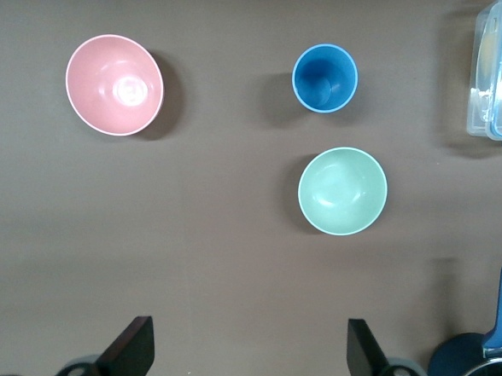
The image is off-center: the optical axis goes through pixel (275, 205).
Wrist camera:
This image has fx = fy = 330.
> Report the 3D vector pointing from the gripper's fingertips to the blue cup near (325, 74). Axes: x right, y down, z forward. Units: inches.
(3.4, -10.1, 13.1)
